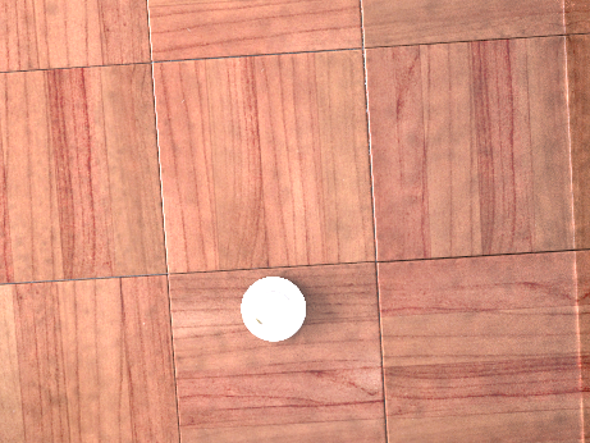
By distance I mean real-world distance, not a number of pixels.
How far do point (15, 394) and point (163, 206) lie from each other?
0.37 m

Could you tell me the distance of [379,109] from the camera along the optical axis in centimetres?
168

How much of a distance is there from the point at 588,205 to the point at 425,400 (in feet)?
1.27

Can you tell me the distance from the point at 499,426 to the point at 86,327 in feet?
2.12

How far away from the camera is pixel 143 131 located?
171 cm

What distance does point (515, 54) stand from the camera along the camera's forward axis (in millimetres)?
1661

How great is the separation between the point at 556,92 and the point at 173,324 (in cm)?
67

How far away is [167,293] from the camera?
173cm

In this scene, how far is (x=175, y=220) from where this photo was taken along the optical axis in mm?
1714

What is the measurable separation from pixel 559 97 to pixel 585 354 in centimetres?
38

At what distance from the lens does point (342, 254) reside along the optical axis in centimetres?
170

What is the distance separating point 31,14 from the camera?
1.71 metres

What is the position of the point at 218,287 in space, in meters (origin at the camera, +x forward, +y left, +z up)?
(1.72, 0.12, -0.10)

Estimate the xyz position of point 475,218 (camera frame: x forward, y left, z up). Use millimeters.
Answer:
(1682, -269, 5)

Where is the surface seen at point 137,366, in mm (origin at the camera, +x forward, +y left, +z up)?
(1738, 240, -222)

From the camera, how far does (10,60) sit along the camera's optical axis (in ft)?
5.62

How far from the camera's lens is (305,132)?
169 centimetres

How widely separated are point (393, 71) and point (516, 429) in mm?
569
